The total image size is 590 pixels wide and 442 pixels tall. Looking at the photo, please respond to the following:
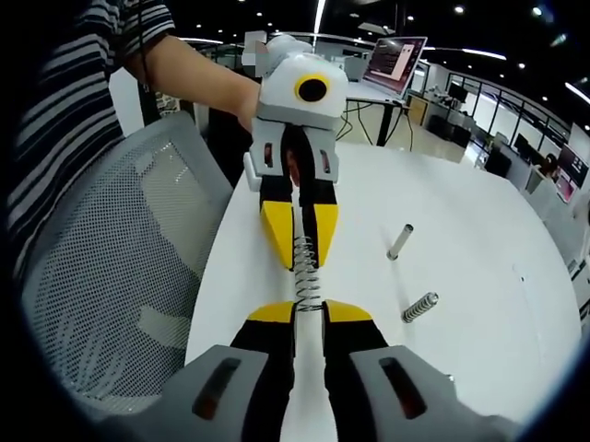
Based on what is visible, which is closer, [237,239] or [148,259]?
[148,259]

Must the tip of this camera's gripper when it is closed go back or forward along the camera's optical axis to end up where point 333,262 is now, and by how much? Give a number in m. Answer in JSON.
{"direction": "forward", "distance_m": 0.111}

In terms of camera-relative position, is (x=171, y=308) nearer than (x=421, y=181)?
Yes

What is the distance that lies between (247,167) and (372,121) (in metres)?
3.662

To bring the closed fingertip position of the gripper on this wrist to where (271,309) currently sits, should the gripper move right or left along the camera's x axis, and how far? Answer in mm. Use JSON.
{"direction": "left", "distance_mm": 21}

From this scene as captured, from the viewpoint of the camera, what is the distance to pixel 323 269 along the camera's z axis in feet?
0.753

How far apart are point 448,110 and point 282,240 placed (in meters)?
5.322

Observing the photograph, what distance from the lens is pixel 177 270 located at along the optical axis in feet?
0.674

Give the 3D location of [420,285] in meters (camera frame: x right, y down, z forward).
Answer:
(0.155, 0.089, 0.212)

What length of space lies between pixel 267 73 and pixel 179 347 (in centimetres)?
31.3

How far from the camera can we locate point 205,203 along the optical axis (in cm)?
27.7

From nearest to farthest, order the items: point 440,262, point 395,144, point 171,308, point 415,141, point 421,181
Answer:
point 171,308, point 440,262, point 421,181, point 395,144, point 415,141

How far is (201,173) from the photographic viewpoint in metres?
0.277

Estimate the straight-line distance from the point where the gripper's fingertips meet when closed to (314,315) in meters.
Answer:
0.074

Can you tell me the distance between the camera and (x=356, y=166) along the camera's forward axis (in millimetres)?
427

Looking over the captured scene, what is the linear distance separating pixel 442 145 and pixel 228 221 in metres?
4.518

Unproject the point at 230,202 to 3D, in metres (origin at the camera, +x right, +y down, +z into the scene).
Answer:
(-0.122, -0.027, 0.313)

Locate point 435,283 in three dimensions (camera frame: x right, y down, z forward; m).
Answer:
(0.183, 0.090, 0.213)

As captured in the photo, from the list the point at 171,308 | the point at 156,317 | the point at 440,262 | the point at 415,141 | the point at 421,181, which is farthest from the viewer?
the point at 415,141

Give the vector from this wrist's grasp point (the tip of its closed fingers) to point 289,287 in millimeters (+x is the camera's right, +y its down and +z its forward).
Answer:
(-18, 16, 84)

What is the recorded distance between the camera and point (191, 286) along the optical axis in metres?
0.216

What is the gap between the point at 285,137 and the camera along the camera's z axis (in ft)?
0.537

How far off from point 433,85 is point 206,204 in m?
6.108

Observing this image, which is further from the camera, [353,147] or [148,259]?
[353,147]

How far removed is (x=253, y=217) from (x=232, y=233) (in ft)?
0.134

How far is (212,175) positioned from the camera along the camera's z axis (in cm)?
30.1

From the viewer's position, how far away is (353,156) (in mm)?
465
